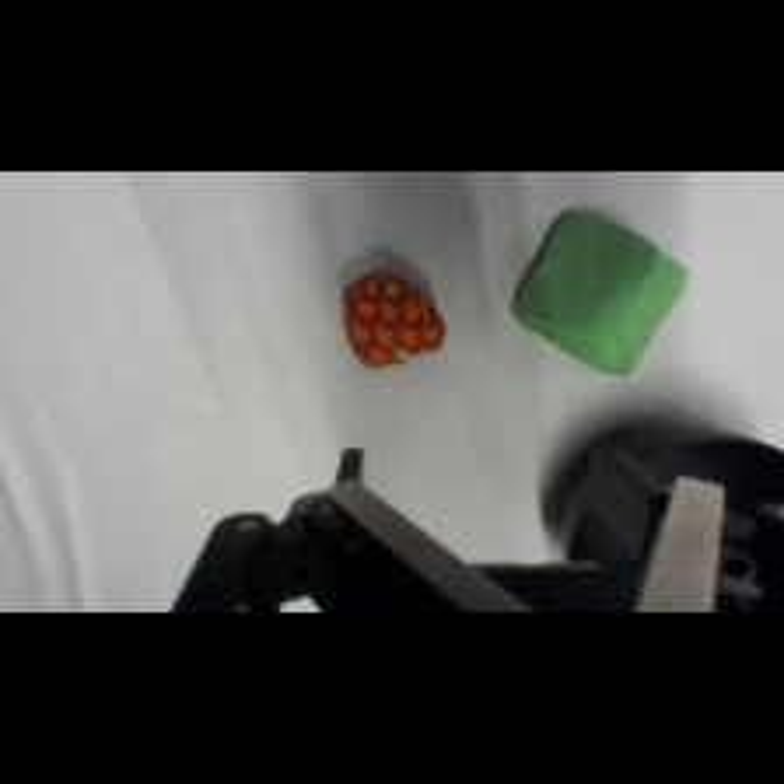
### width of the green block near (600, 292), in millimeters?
94

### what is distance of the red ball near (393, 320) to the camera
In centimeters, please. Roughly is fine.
26

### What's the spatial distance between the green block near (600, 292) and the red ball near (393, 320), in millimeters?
130

